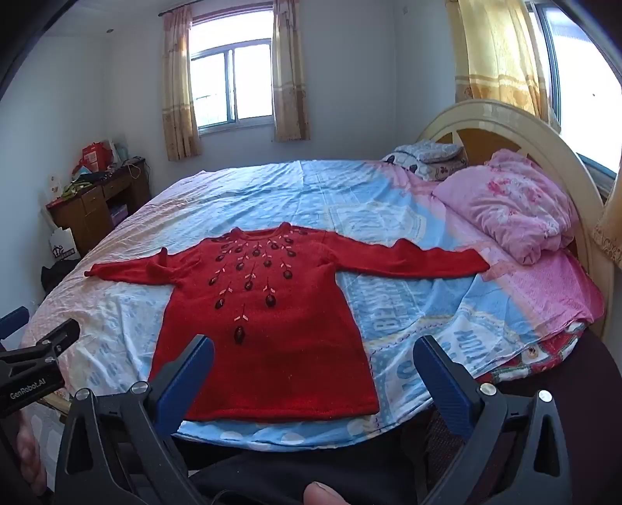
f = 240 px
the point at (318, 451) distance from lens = 239 mm
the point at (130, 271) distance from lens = 514 mm
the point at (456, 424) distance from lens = 61 mm
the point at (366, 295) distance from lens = 439 mm
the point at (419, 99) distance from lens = 1541 mm
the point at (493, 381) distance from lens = 240 mm
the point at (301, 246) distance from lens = 576 mm
